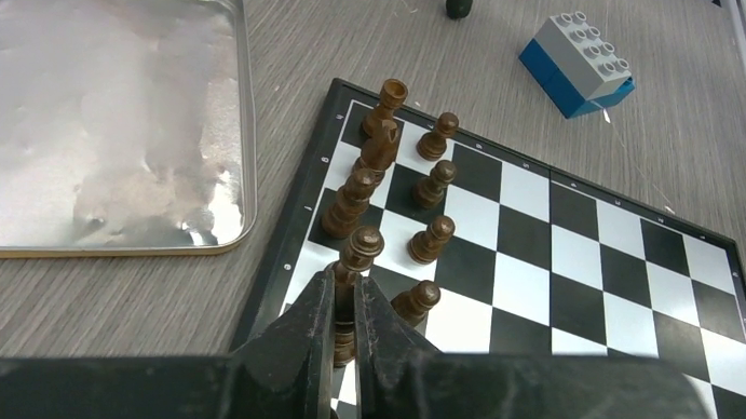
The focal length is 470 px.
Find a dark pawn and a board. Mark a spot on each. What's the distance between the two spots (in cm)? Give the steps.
Dark pawn: at (429, 190), depth: about 23.5 cm
Board: at (571, 273), depth: about 24.9 cm
Gap in the image plane: about 9.0 cm
Depth gap = 24.9 - 23.5 = 1.4 cm
Straight-line distance = sqrt(gap in the image plane^2 + depth gap^2) = sqrt(9.0^2 + 1.4^2) = 9.1 cm
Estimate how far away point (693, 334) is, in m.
0.253
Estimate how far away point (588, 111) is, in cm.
35.0
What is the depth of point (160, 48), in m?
0.261
